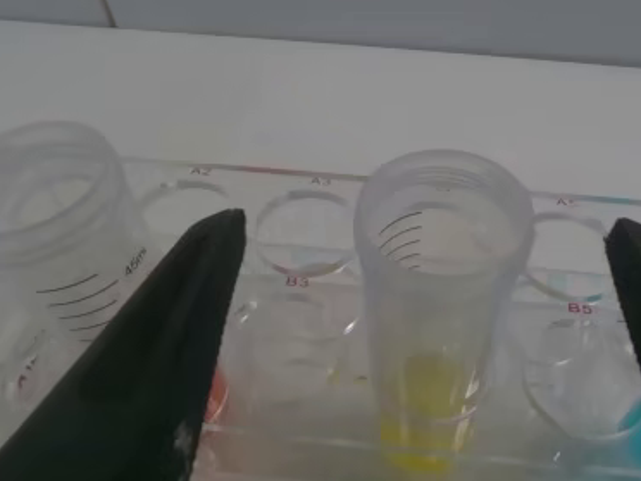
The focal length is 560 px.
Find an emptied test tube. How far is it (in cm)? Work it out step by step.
Pixel: (33, 207)
Opposite edges: (0, 277), (116, 152)
Apparent size = √((116 − 0)² + (277 − 152)²) = 171 px
Physical size ≈ 3.0 cm
Distance = focal length × physical size / apparent size = 560 × 3.0 / 171 = 9.8 cm
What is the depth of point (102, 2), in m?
0.329
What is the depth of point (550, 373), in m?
0.200
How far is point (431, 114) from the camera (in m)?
0.299
